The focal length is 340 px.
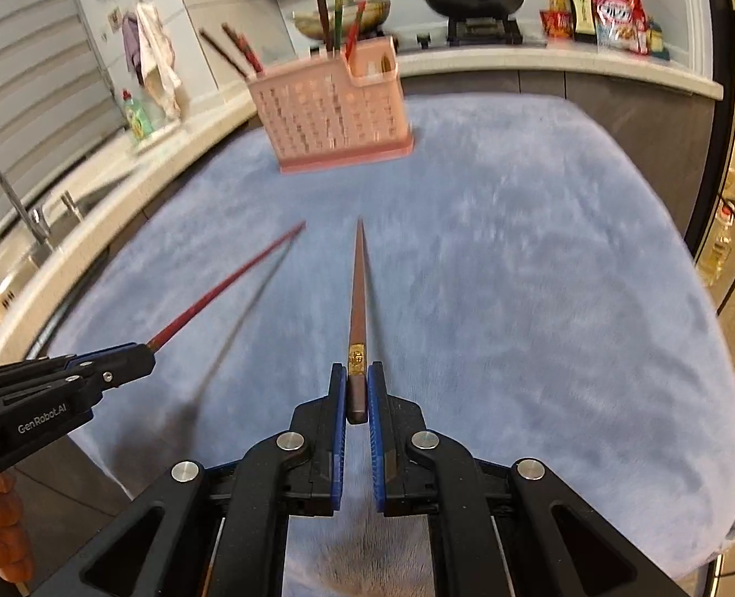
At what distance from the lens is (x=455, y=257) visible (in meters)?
0.257

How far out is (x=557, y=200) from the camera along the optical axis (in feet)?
0.905

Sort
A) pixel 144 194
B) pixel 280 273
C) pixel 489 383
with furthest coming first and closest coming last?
pixel 144 194 > pixel 280 273 > pixel 489 383

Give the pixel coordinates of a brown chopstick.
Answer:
[357,283]

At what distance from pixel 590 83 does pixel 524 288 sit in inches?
29.76

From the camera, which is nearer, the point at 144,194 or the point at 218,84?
the point at 144,194

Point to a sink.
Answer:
[20, 276]

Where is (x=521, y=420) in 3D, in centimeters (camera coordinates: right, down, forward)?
(8.4, 6.7, 16.4)

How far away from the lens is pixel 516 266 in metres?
0.237

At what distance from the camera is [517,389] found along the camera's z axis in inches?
6.94

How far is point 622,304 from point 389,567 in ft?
0.718

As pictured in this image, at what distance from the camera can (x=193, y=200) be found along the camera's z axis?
1.544 feet

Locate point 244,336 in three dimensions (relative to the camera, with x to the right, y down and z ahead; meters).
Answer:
(-0.095, 0.030, 0.251)

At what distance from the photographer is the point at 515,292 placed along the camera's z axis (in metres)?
0.221

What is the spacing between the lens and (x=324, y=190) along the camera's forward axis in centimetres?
37.8

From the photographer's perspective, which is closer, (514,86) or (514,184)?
(514,184)

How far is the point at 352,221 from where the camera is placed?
32.1 centimetres

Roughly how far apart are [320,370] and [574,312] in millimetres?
174

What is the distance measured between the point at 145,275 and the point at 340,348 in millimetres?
291
